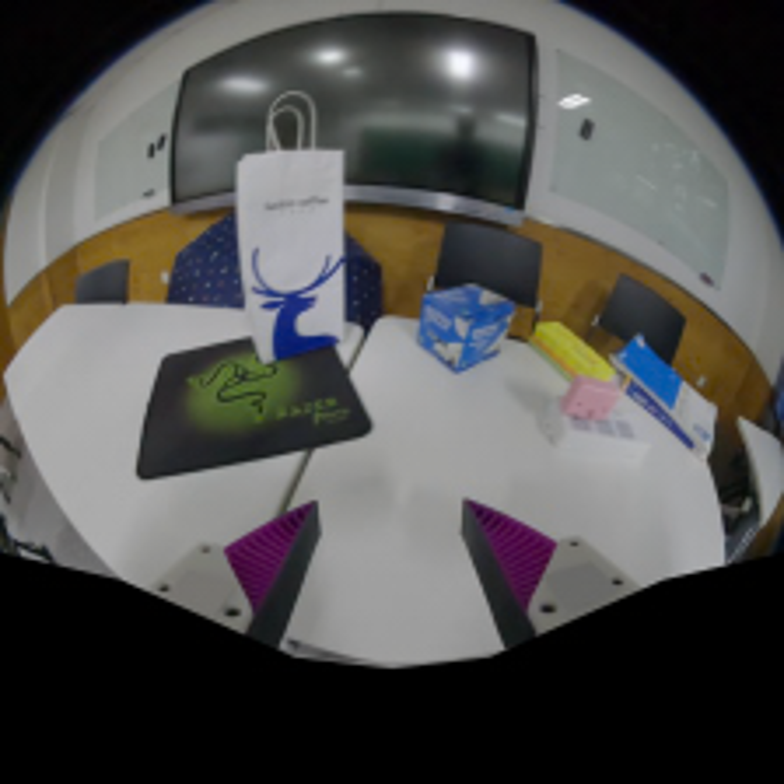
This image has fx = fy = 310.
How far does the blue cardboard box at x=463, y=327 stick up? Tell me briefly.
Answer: I'd say 9.1 cm.
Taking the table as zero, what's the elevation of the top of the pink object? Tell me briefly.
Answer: It reaches 8.8 cm.
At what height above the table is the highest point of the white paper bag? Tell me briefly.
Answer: It reaches 27.4 cm.
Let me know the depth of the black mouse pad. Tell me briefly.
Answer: Maybe 33.0 cm.
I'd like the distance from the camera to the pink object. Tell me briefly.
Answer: Its depth is about 30.4 cm.
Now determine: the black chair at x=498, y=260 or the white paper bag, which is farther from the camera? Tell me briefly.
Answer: The black chair.
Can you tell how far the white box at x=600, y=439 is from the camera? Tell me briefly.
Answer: I'd estimate 32.0 cm.
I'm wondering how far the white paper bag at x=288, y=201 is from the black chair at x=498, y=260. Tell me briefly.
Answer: approx 100.6 cm
